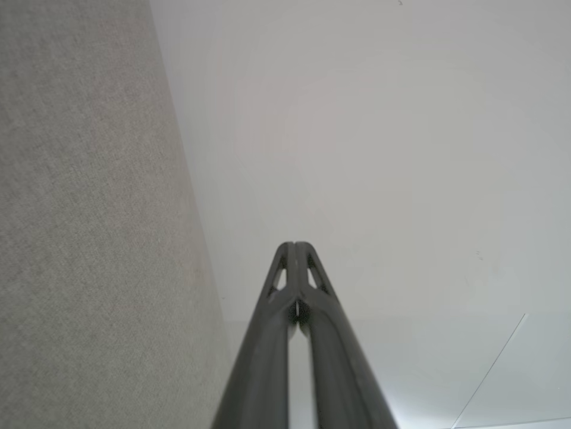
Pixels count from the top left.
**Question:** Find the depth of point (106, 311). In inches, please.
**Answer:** 8.9 in.

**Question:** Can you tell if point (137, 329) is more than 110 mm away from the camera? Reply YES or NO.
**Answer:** YES.

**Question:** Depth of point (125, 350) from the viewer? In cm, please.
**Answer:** 24.7 cm.

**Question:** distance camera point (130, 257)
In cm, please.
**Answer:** 25.6 cm.

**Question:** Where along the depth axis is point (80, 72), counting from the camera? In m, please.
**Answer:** 0.205 m.

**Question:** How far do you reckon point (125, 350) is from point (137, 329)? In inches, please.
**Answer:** 0.8 in.

